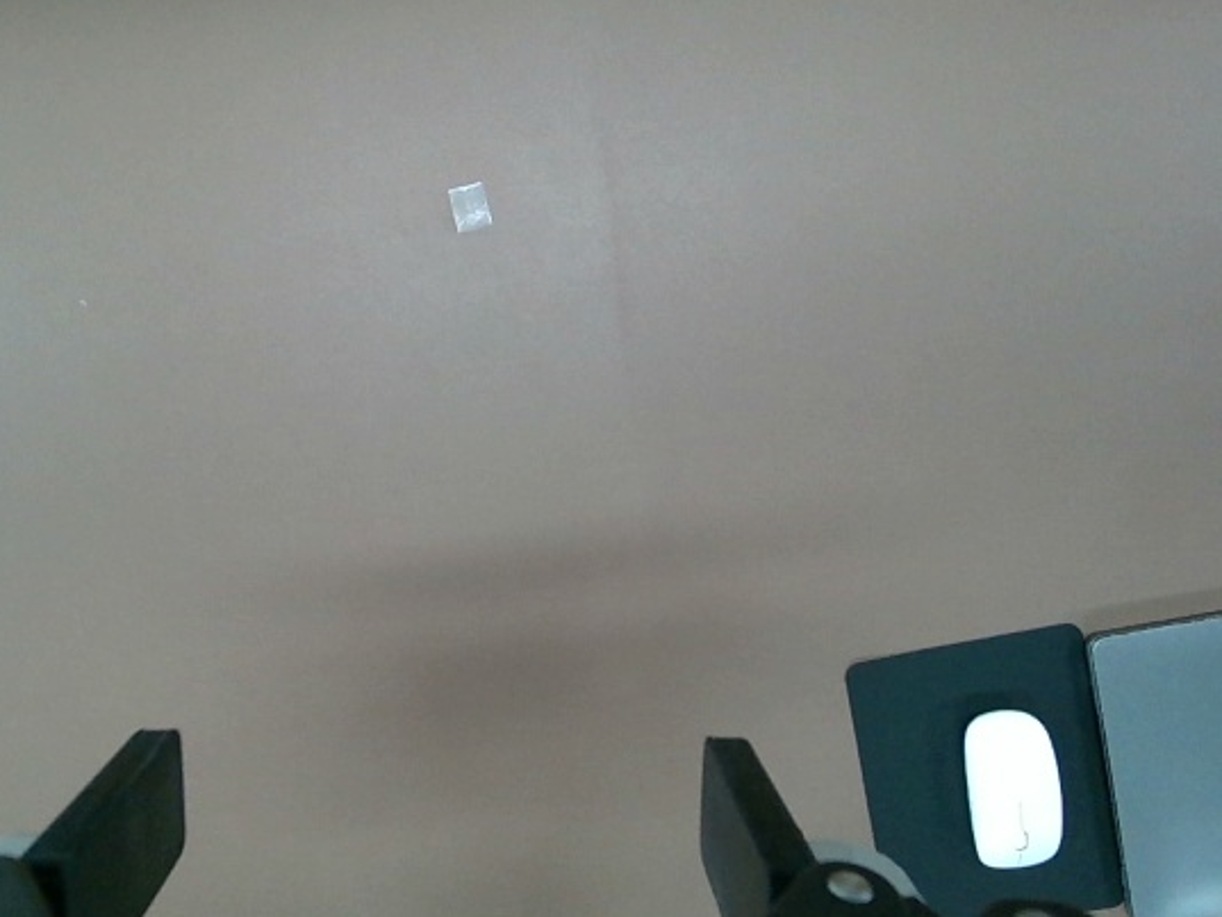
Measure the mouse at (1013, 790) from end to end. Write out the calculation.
Physical size ~ 11.0 cm
Endpoints: (1003, 711), (1024, 865)
Apparent size = sqrt((1024 - 1003)**2 + (865 - 711)**2) = 155 px
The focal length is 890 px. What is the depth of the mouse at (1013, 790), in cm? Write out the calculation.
Depth = focal length * physical size / apparent size = 890 * 11.0 / 155 = 63.2 cm
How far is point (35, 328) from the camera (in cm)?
62.0
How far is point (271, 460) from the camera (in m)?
0.618
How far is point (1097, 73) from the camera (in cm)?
56.5
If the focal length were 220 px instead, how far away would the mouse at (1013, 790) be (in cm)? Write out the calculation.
Depth = focal length * physical size / apparent size = 220 * 11.0 / 155 = 15.6 cm
